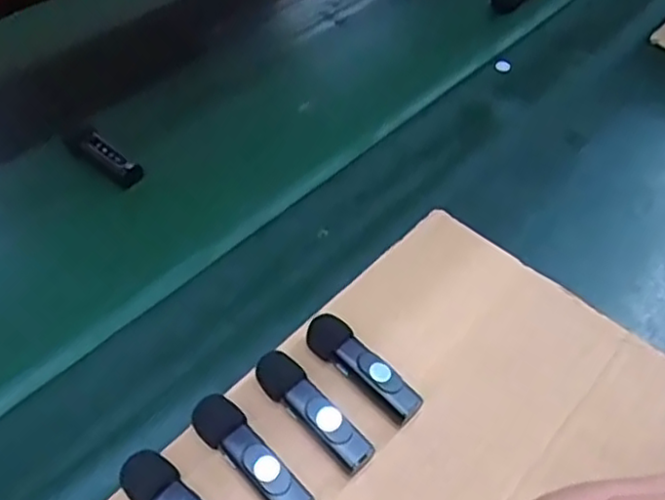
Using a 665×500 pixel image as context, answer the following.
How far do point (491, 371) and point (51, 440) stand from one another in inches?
8.00

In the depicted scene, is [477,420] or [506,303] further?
[506,303]

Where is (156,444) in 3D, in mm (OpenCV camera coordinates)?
(-77, 86, 305)

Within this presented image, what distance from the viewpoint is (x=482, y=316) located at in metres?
0.352

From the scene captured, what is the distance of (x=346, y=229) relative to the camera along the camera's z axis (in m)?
0.394

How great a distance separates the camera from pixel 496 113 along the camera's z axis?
0.468 meters

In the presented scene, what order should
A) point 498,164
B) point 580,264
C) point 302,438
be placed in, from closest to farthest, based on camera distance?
point 302,438 → point 580,264 → point 498,164

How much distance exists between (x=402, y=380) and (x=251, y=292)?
0.094m

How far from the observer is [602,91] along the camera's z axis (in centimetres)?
49.2

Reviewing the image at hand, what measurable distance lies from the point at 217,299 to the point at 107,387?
0.068m

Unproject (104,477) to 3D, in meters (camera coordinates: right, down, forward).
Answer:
(-0.097, 0.096, 0.294)

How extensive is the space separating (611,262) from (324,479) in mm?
207

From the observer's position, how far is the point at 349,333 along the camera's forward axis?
32.9 centimetres

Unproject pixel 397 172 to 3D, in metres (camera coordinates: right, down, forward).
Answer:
(0.040, -0.048, 0.432)

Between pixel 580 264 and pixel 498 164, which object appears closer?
pixel 580 264

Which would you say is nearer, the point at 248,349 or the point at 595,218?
the point at 248,349

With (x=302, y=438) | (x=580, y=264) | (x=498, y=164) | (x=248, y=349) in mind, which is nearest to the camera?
(x=302, y=438)

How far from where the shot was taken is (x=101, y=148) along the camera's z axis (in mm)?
424

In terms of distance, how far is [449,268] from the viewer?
37.3 cm

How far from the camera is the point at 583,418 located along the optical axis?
0.322 metres

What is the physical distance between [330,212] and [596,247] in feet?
0.504

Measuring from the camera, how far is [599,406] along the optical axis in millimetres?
327

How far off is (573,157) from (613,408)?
184 mm
